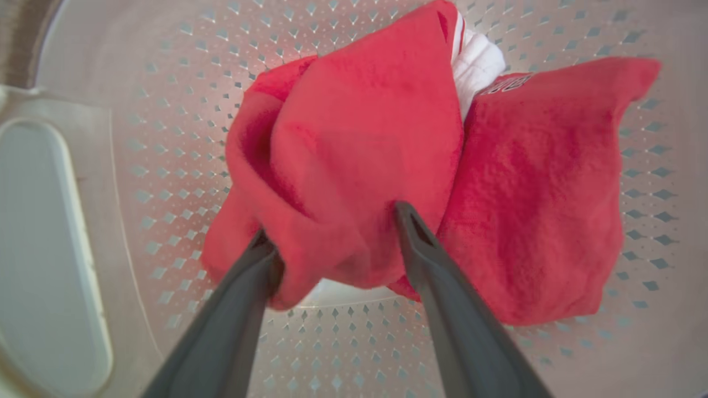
1. Estimate, in the real 3D scene, the distance from the basket wall @ x=165, y=165 to the spot at pixel x=65, y=98. Measure in inches.
2.4
2. What depth does the camera see the spot at pixel x=547, y=35 at in inches?
6.2
3. What distance separates the basket wall @ x=165, y=165 from the camera in inches?
6.2
